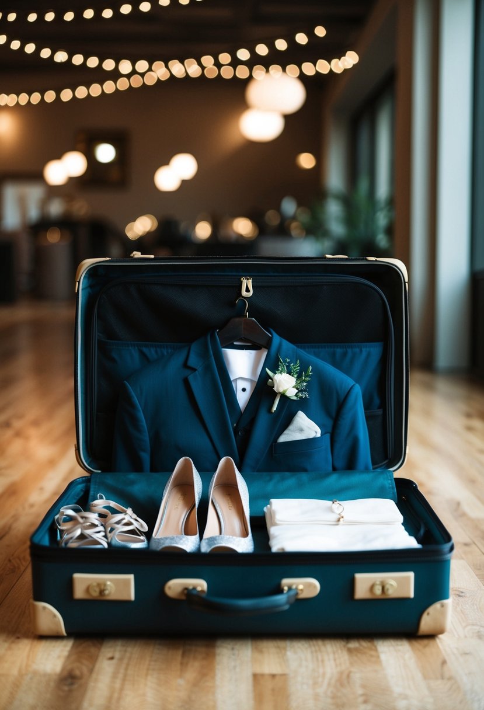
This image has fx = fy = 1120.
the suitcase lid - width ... 2.1 feet
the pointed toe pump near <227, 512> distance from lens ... 6.5 feet
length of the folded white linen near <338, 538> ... 0.8 feet
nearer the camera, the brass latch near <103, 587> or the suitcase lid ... The brass latch
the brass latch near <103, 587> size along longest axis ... 0.3 feet
